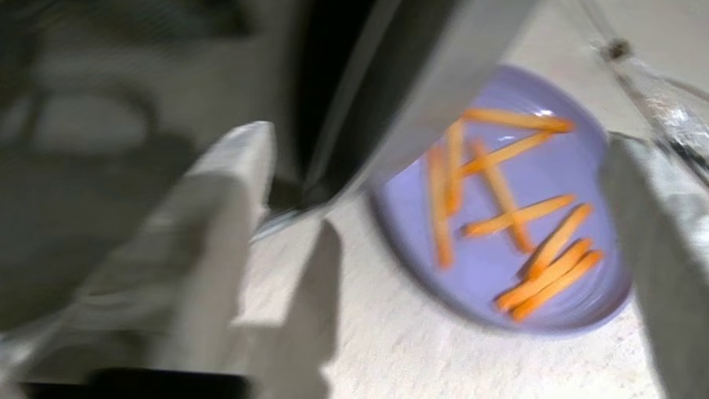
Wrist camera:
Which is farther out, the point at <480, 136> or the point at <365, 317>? The point at <480, 136>.
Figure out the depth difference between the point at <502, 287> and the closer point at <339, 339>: About 4.6 centimetres.
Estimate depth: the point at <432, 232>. About 29.8 centimetres.
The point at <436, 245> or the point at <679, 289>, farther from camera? The point at <436, 245>.
